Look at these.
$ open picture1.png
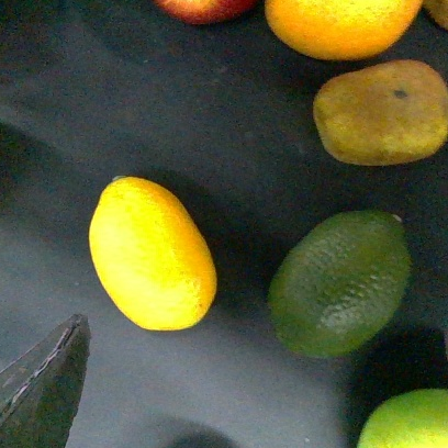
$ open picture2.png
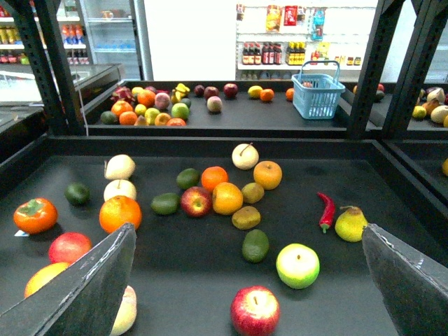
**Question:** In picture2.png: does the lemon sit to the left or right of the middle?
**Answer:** right

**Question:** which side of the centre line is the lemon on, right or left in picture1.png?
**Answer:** left

